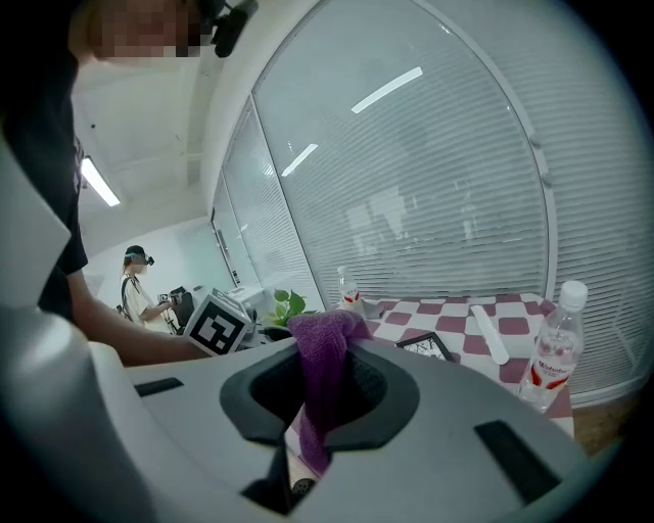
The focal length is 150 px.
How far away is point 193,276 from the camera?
2765 mm

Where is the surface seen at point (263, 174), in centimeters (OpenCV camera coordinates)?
(-44.8, -62.6, 101.5)

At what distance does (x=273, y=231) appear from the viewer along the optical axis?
1.16m

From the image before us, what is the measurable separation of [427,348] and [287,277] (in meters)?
1.10

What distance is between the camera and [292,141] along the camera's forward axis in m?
0.73

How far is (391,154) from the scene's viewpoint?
456 mm

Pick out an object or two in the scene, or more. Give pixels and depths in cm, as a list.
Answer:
- cloth (322, 348): 7.4 cm

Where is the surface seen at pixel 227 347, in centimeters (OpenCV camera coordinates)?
(-11.4, 10.6, 15.1)

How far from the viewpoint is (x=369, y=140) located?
0.48 meters

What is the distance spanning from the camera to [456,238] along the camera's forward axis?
0.41m

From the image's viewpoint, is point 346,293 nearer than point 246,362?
No

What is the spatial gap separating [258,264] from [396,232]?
149.4 cm

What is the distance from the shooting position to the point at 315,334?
80 mm

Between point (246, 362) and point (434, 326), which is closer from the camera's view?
point (246, 362)

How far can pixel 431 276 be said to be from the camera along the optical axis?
506 millimetres

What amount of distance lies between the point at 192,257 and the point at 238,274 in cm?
139.4

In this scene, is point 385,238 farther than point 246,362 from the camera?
Yes

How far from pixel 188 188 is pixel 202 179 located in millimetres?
451
